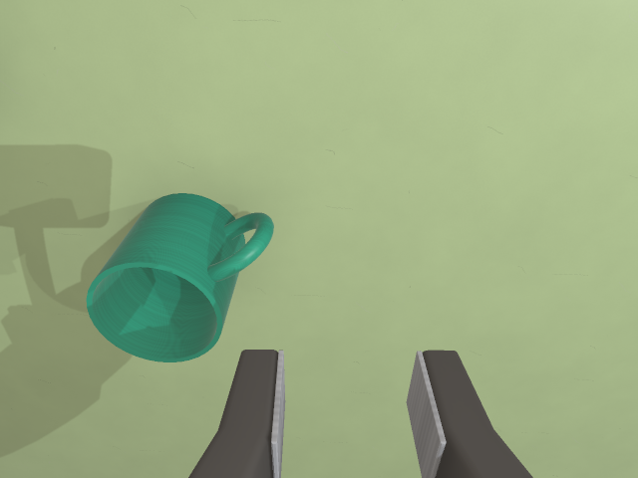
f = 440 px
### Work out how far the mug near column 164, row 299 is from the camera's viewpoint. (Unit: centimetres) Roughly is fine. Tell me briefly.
That's 30cm.

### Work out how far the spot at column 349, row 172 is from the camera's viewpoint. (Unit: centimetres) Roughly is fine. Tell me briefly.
That's 28cm.

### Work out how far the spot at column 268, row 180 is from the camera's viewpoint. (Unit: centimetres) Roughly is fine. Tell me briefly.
That's 28cm.

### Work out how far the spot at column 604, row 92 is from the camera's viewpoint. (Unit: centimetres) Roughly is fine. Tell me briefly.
That's 25cm.

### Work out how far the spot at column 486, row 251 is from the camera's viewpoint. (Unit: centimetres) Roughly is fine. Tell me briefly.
That's 31cm.

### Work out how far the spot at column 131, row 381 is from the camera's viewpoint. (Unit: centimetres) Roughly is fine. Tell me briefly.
That's 40cm.

